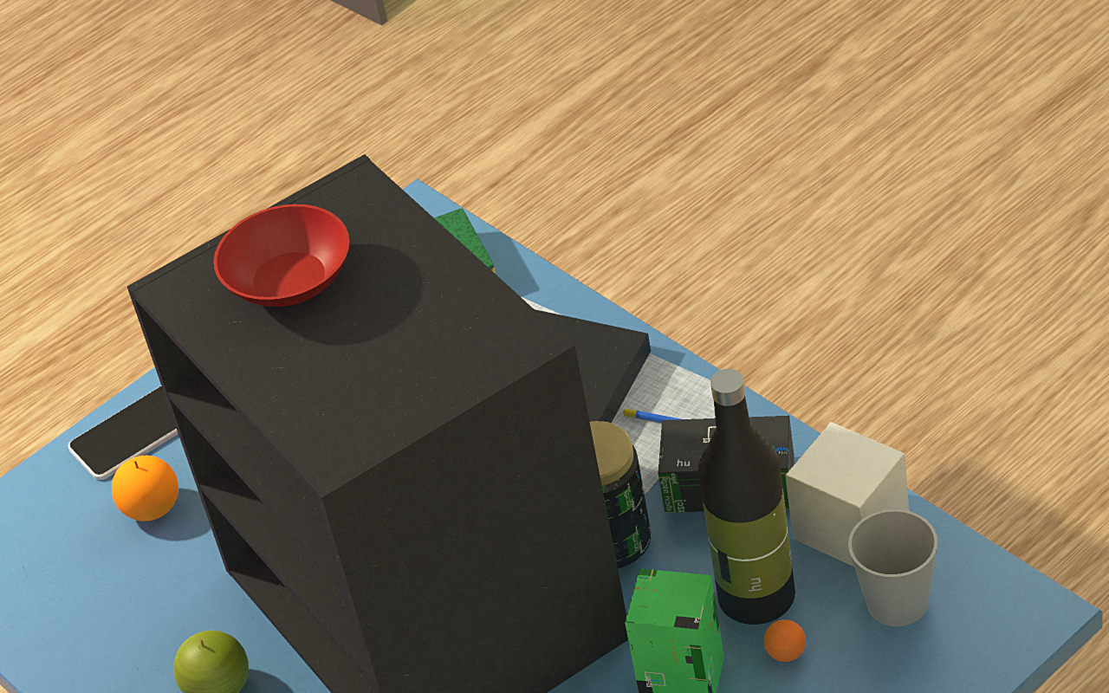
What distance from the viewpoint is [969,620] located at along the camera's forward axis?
258.5 cm

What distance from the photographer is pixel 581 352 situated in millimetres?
2871

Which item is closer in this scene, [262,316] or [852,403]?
[262,316]

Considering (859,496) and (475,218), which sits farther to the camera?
(475,218)

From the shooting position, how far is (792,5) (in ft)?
13.97

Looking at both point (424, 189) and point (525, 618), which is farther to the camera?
point (424, 189)

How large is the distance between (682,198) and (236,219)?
67.5 centimetres

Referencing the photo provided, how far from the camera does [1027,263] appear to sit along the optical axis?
378.0 centimetres

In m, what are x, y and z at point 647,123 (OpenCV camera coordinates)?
(0.141, -0.338, 4.106)

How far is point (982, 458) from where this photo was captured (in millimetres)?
3539

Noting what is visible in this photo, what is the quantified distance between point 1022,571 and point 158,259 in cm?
180.0

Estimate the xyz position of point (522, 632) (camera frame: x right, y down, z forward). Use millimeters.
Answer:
(-29, 266, 2520)

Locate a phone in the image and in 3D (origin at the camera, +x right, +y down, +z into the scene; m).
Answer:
(125, 435), at (-0.461, 0.095, 2.910)

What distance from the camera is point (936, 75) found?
4.09 m

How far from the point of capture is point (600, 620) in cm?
258.2

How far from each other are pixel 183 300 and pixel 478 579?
368mm

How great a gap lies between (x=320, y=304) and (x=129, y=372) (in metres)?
1.51

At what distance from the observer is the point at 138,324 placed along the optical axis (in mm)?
3949

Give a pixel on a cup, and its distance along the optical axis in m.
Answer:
[894,564], 2.616 m
